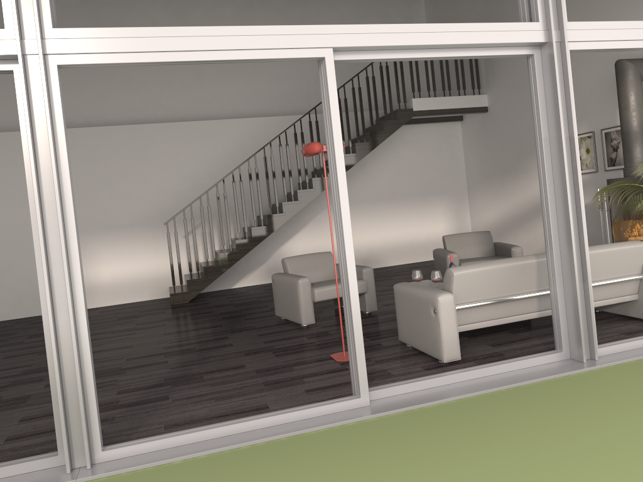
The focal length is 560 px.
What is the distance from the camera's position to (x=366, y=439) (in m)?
2.99

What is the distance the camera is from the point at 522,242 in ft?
31.6

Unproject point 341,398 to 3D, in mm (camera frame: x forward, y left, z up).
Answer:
(3438, -126, -1105)

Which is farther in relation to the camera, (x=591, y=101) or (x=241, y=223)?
(x=241, y=223)

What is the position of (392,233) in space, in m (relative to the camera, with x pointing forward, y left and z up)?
(10.74, -1.38, -0.28)

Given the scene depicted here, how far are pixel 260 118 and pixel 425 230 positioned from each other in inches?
151

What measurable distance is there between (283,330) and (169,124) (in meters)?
5.14

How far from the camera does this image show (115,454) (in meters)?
3.02

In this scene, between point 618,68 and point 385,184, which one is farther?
point 385,184

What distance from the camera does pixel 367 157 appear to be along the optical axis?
418 inches

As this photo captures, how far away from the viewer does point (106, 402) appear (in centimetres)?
410

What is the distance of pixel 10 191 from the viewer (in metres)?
8.94

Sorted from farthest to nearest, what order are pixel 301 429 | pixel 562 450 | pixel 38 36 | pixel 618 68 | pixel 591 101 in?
1. pixel 591 101
2. pixel 618 68
3. pixel 301 429
4. pixel 38 36
5. pixel 562 450

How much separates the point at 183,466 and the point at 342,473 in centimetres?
86

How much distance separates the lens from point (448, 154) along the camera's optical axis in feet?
36.3

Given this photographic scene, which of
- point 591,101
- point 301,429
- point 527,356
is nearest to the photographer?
point 301,429

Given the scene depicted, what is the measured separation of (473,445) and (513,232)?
25.0 feet

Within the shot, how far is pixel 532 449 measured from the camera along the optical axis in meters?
2.67

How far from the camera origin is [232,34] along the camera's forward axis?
10.5 ft

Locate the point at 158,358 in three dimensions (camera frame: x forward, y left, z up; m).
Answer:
(5.30, 1.55, -1.32)

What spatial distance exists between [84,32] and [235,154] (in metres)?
6.95

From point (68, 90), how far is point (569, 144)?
908 cm

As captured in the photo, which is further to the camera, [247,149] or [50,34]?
[247,149]
